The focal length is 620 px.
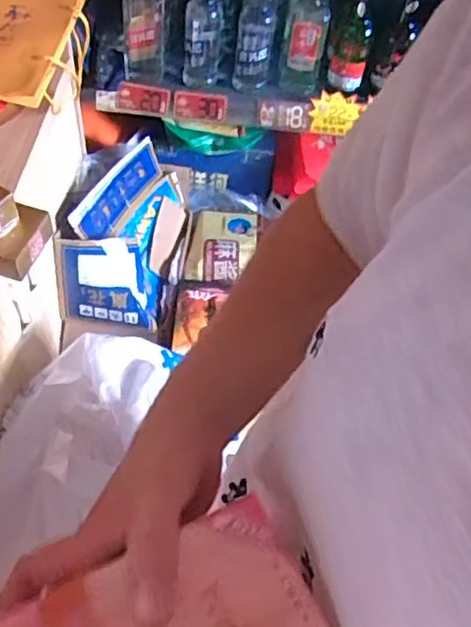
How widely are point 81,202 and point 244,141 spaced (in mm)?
422

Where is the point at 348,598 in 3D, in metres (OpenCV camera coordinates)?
(0.047, 0.117, 0.278)

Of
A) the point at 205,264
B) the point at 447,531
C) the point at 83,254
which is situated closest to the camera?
the point at 447,531

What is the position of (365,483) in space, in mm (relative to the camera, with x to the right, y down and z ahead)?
(52, 66, 260)

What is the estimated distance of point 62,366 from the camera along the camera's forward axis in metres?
0.96

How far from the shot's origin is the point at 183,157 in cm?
137.0

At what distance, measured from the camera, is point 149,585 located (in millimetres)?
281

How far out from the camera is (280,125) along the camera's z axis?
48.08 inches

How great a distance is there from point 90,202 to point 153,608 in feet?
3.08

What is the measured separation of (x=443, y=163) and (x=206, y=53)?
102.2 cm

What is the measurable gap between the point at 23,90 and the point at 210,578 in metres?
0.65

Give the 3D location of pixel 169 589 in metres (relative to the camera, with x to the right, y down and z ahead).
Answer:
(-0.029, 0.117, 0.282)

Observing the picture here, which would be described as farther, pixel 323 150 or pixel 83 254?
pixel 323 150

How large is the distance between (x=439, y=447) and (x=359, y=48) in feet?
3.61

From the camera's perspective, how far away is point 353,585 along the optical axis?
26.9 cm

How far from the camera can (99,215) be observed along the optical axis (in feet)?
3.82

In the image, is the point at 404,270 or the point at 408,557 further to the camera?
the point at 404,270

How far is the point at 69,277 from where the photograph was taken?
1114 mm

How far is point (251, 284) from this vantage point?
42.3cm

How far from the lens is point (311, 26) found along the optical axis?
45.07 inches

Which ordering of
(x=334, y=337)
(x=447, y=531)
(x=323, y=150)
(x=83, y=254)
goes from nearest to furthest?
(x=447, y=531), (x=334, y=337), (x=83, y=254), (x=323, y=150)

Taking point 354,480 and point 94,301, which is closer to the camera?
point 354,480

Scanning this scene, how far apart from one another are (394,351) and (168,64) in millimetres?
1120
